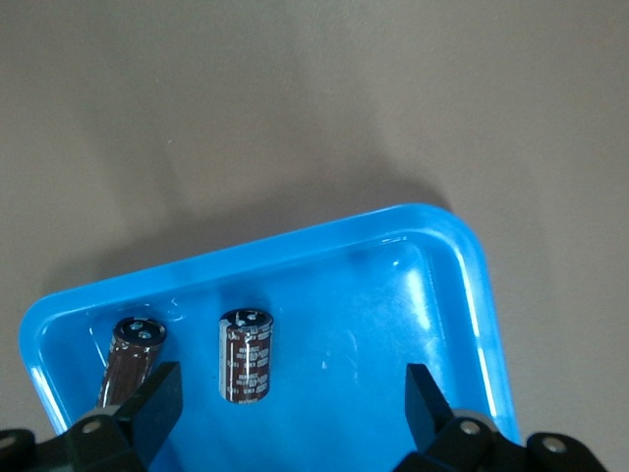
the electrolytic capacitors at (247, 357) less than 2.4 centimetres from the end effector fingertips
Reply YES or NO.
NO
